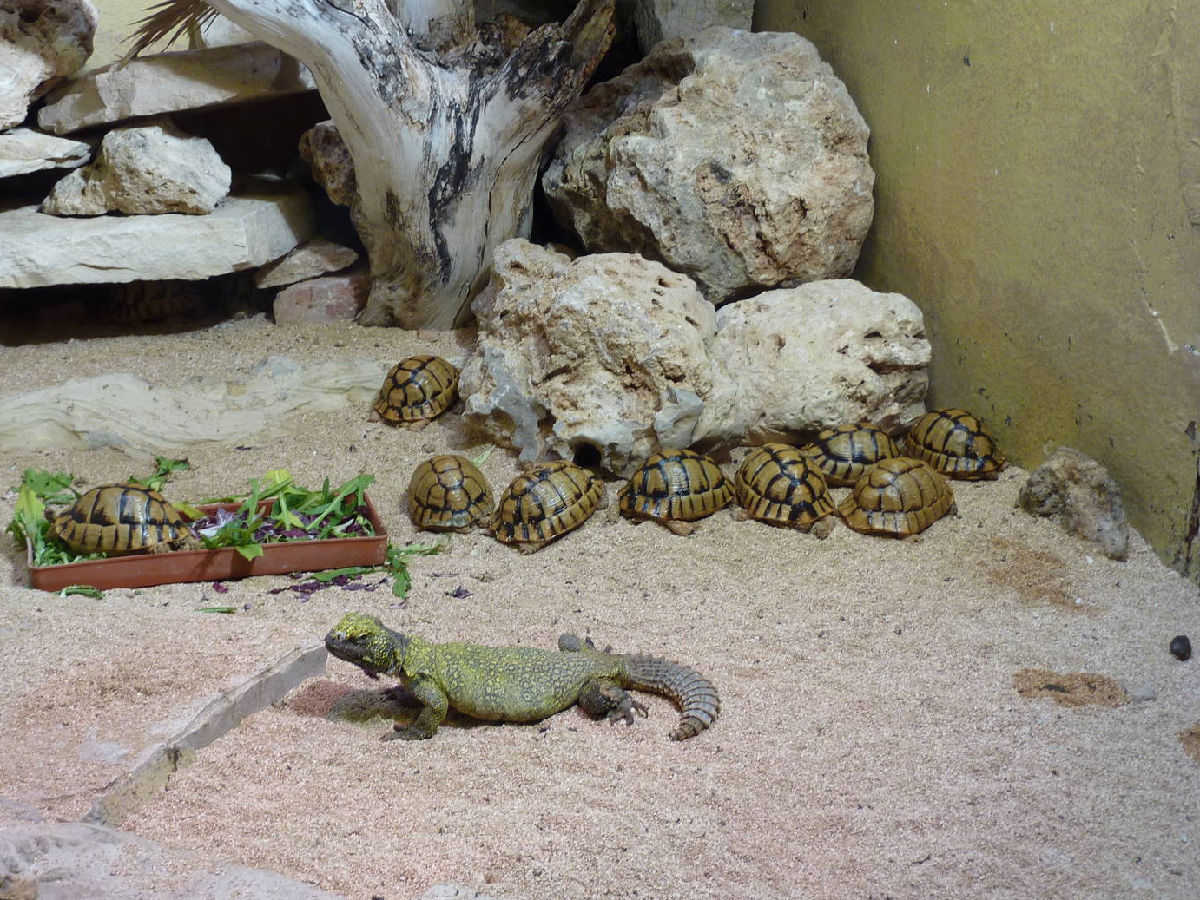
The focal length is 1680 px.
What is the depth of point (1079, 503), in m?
1.540
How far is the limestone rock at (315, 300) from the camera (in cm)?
242.0
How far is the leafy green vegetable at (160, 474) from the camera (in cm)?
175.5
